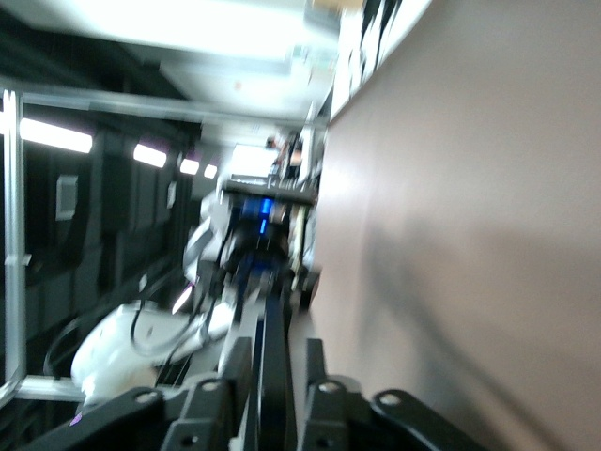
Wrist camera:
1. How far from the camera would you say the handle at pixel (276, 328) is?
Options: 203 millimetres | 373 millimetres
203 millimetres
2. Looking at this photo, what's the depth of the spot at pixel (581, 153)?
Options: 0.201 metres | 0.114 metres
0.201 metres
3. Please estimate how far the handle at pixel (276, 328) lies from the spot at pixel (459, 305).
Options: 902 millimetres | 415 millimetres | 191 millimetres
191 millimetres
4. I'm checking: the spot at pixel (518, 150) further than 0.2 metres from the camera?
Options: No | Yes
Yes
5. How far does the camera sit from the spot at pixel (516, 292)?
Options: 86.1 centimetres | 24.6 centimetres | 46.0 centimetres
24.6 centimetres
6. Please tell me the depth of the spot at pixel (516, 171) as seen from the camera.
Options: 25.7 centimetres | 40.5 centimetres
25.7 centimetres
